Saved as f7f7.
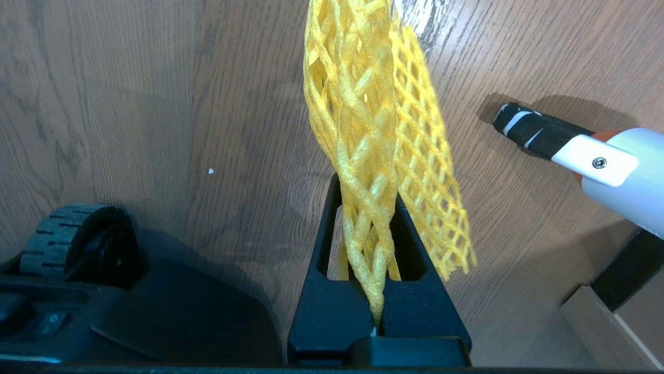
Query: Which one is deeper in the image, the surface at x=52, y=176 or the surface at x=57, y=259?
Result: the surface at x=52, y=176
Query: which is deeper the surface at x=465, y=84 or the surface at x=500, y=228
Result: the surface at x=500, y=228
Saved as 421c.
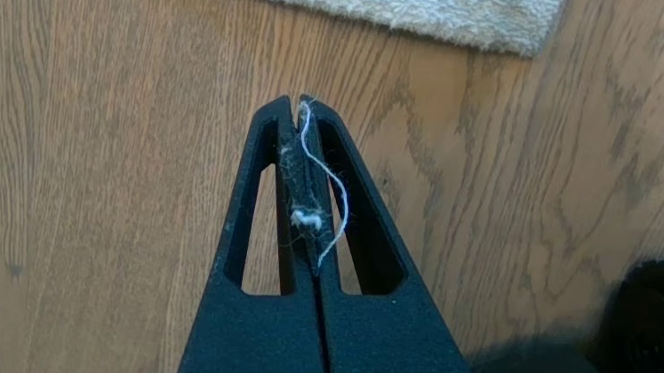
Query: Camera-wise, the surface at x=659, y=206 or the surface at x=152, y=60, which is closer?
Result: the surface at x=152, y=60
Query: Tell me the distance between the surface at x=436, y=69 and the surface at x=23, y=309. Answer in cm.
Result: roughly 43cm
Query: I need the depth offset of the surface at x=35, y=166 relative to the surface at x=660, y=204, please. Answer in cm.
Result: roughly -7cm
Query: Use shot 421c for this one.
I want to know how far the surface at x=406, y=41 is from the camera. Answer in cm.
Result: roughly 44cm
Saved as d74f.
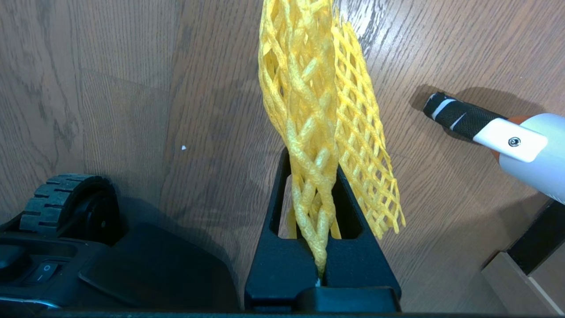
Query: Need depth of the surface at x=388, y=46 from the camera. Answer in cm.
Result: roughly 37cm
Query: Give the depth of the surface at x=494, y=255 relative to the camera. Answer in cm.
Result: roughly 52cm
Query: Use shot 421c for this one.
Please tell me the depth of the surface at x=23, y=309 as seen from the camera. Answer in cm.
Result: roughly 52cm
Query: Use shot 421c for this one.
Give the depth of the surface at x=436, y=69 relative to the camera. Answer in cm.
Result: roughly 45cm
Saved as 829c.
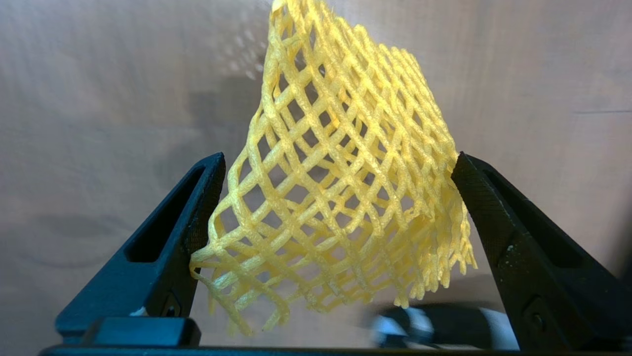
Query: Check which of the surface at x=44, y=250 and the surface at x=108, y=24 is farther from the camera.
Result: the surface at x=44, y=250
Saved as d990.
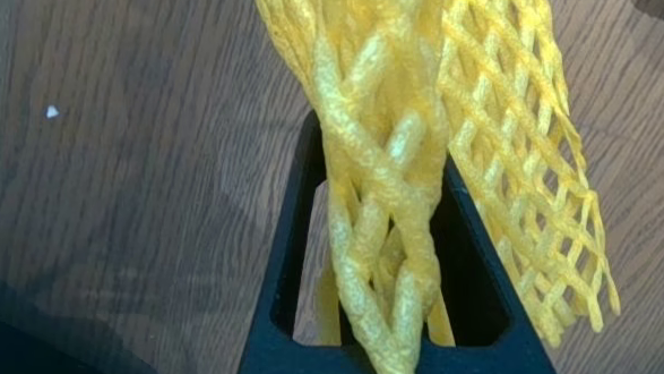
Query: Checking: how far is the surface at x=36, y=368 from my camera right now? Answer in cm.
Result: roughly 50cm
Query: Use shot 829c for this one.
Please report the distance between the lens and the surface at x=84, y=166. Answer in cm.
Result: roughly 22cm
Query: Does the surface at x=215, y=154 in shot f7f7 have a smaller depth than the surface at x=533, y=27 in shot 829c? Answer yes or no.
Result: no
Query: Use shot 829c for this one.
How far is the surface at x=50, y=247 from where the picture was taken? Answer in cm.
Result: roughly 24cm
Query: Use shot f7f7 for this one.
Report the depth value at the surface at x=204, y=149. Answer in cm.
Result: roughly 43cm
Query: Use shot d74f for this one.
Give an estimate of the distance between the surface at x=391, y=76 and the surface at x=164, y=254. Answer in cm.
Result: roughly 44cm
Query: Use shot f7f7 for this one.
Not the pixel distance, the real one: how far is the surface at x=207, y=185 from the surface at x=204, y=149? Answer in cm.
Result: roughly 5cm
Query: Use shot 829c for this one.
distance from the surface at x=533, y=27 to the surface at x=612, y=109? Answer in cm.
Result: roughly 12cm
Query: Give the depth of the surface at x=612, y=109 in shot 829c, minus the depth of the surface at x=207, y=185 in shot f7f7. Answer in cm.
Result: -18cm
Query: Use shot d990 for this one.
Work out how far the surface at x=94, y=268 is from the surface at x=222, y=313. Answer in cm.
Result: roughly 9cm
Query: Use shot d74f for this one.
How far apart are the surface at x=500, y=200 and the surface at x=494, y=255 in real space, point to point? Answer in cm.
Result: roughly 13cm
